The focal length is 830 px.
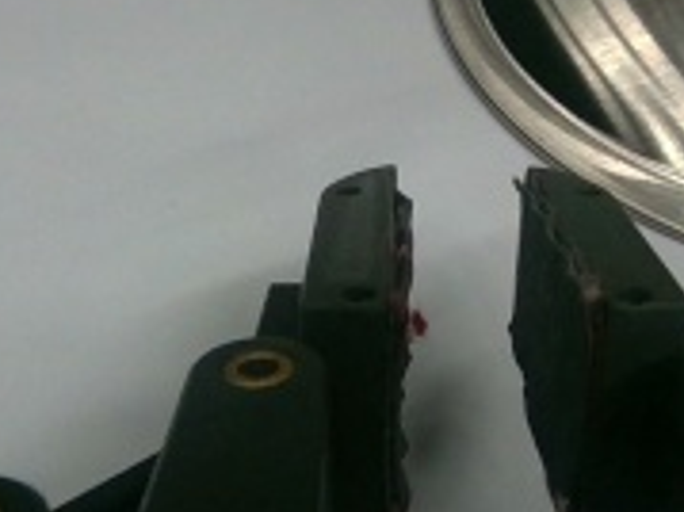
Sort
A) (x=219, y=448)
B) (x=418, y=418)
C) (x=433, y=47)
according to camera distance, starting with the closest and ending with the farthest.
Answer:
1. (x=219, y=448)
2. (x=418, y=418)
3. (x=433, y=47)

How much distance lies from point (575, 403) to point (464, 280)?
2.22 inches

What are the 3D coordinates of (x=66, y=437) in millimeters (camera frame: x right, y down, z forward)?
(-38, 25, 117)

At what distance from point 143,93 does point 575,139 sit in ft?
0.260

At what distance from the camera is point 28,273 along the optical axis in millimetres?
132

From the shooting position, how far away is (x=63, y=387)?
0.122 meters

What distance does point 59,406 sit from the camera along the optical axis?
12.0cm

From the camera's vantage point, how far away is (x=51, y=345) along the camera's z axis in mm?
125

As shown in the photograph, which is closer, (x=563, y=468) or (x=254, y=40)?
(x=563, y=468)

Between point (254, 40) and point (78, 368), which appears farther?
point (254, 40)

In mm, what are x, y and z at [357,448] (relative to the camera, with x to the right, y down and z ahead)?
(1, 17, 74)

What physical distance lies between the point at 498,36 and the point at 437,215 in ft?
0.145

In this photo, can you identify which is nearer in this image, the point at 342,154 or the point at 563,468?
the point at 563,468

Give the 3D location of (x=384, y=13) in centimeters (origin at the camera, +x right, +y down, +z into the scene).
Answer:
(0.9, -5.0, 16.8)

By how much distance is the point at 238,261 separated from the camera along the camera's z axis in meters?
0.133

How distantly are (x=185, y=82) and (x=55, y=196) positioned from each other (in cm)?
3.3

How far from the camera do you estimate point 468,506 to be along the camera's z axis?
0.366ft

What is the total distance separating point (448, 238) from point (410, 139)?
0.022m

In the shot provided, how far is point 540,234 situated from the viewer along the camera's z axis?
8.7 cm

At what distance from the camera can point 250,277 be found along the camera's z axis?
0.132 metres

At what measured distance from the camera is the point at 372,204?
0.086 meters

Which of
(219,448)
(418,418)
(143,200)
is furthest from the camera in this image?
(143,200)

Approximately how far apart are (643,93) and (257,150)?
0.238ft
